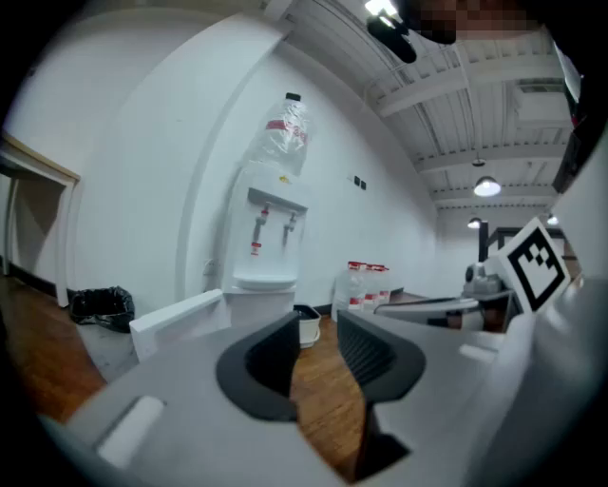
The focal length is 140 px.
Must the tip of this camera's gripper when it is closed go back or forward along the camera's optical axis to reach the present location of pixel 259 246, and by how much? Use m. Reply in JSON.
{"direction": "forward", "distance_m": 0.361}

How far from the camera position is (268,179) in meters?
0.45

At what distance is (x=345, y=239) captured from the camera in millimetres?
1287

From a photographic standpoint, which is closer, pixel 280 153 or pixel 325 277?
pixel 280 153

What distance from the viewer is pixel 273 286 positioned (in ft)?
1.49

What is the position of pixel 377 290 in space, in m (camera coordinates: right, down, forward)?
(0.623, 0.448, 1.149)

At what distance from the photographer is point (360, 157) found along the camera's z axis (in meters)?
1.48

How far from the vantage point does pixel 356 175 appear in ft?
4.65

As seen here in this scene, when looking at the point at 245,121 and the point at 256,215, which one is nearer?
the point at 256,215

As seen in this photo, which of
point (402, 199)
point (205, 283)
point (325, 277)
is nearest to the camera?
point (205, 283)

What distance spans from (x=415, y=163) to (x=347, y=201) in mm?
3197

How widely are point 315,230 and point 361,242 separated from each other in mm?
609

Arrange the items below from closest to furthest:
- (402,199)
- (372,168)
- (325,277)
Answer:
(325,277)
(372,168)
(402,199)

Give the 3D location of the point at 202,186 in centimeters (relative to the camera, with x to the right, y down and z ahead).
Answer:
(-55.0, -28.1, 62.8)

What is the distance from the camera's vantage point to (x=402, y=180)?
223.4 cm

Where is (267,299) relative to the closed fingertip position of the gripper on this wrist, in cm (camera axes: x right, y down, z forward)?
(-14.3, 14.7, 34.4)

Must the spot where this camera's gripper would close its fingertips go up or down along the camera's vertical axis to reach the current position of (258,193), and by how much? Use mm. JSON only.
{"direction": "up", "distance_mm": 205}

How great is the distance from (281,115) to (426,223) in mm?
4247

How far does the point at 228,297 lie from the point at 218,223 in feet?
1.55

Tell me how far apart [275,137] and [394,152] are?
2668mm

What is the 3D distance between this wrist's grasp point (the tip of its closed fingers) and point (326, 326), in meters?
0.98

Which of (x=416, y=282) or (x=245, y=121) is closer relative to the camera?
(x=245, y=121)

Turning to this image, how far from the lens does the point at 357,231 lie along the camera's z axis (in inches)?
54.98

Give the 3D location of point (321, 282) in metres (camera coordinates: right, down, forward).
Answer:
(0.115, 0.337, 1.113)

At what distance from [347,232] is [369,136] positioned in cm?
149.7

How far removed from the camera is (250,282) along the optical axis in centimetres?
40.5

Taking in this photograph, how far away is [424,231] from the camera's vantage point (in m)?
3.01
